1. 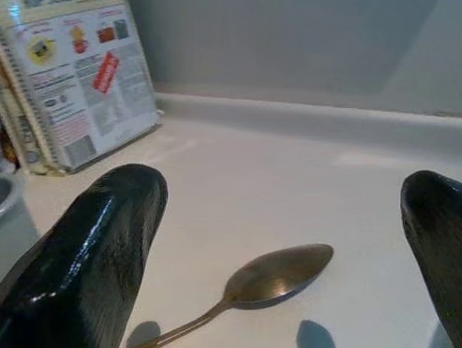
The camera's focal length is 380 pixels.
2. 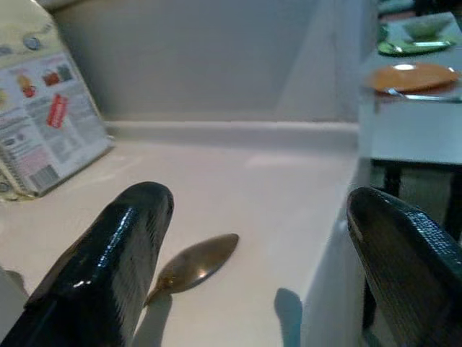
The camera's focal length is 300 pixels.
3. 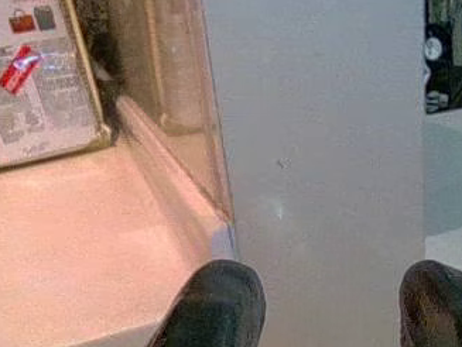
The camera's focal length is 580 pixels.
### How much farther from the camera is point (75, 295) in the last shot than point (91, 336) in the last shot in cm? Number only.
3.8

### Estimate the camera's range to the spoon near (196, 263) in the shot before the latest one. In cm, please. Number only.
21.3

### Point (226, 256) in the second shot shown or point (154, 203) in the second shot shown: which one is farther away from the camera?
point (226, 256) in the second shot shown

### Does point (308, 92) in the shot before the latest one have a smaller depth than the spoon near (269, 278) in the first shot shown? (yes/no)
no

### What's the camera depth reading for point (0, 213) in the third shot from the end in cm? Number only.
16.1

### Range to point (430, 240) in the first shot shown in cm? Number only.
8.5

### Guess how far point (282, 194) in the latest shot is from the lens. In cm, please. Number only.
24.8

